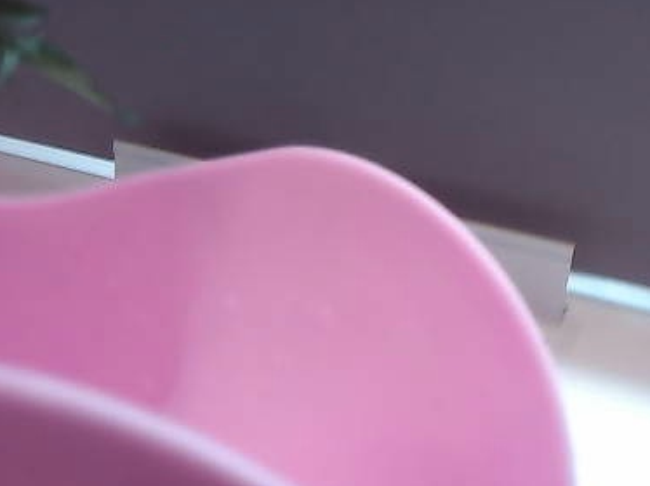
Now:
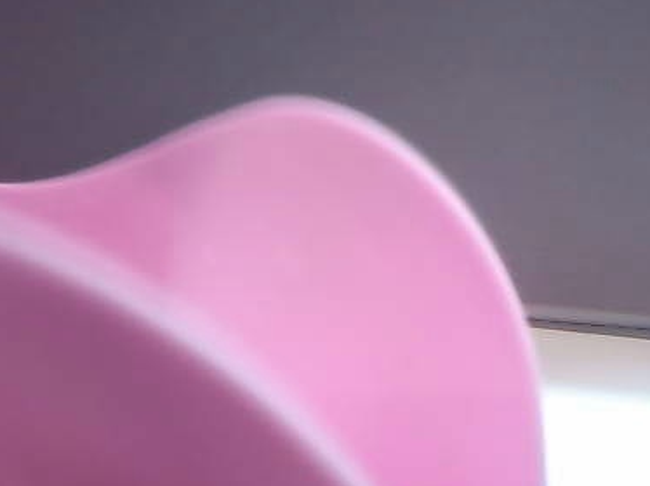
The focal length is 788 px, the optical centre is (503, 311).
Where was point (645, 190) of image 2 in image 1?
out of view
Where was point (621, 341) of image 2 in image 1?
out of view
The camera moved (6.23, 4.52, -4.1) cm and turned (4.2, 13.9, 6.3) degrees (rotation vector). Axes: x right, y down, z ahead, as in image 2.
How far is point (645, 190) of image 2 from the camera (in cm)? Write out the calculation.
Same point in image 1: out of view, so can't triangulate
Depth ≈ 54.3 cm
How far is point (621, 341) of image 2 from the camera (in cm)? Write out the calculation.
Same point in image 1: out of view, so can't triangulate
Depth ≈ 59.8 cm
